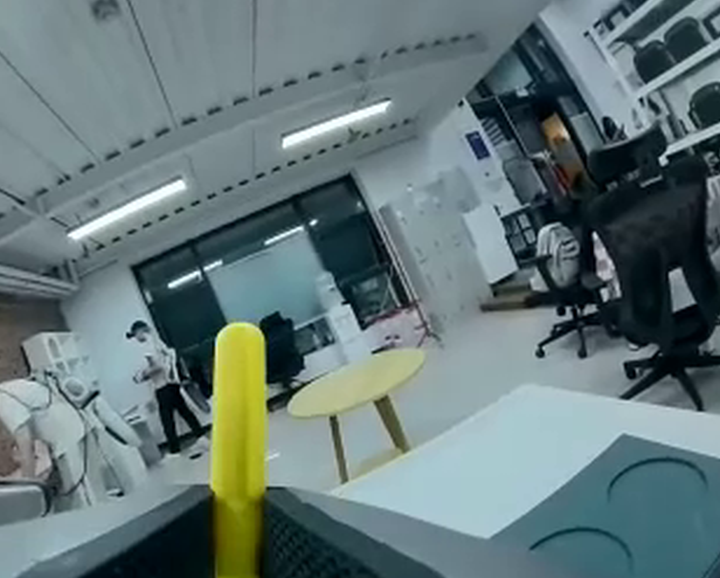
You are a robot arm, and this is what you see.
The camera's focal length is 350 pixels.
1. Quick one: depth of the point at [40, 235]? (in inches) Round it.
107 in.
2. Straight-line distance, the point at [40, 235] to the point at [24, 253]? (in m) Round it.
0.43 m.
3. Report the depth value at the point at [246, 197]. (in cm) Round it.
453 cm.
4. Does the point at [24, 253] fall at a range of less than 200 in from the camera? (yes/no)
Yes.
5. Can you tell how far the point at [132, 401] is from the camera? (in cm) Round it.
372 cm.
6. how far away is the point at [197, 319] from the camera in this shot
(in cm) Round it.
421 cm.
